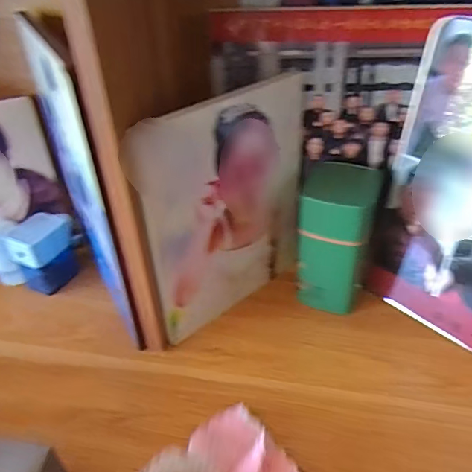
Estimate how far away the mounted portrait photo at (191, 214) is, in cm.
46.8
